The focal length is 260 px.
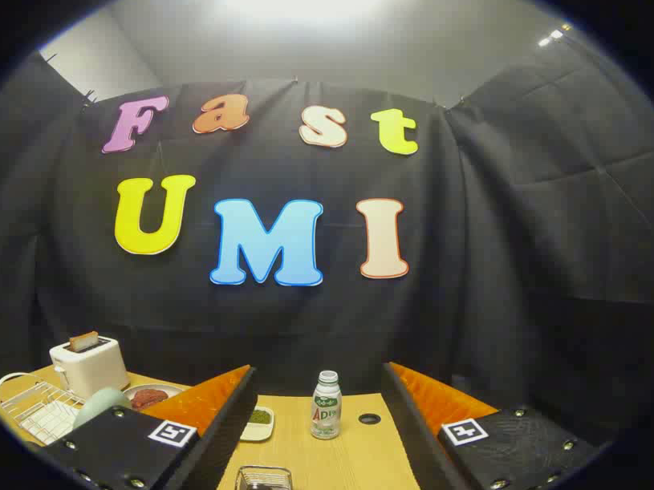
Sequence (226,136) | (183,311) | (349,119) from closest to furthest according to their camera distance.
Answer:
(183,311), (226,136), (349,119)

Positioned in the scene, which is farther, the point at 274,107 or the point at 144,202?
the point at 274,107

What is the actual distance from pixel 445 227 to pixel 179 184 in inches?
34.37

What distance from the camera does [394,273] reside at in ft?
2.58

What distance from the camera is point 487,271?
71.6 centimetres

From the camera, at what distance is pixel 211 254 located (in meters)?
0.70

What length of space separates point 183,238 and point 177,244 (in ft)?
0.09

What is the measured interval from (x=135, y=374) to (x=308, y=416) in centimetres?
56.2

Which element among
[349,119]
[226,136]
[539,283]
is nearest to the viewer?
[539,283]

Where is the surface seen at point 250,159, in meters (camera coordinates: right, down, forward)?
(-0.235, -0.312, 0.760)

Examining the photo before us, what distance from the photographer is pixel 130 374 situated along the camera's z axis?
1.788ft

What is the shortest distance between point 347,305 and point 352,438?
1.421ft

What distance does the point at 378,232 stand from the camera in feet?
2.62

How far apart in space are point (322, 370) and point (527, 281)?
0.68 metres

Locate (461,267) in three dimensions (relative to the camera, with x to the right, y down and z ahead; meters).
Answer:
(0.452, 0.078, 0.798)

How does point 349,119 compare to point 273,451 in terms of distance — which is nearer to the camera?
point 273,451

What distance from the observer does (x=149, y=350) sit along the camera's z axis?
62.0 centimetres

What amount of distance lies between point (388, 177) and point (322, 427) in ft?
2.71

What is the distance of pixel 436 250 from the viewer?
81.4 centimetres

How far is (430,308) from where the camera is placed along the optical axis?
781 millimetres

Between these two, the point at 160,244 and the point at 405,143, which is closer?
the point at 160,244

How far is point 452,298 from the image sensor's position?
0.78 m

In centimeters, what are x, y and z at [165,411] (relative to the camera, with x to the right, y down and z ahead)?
(-6.8, 7.7, 7.2)
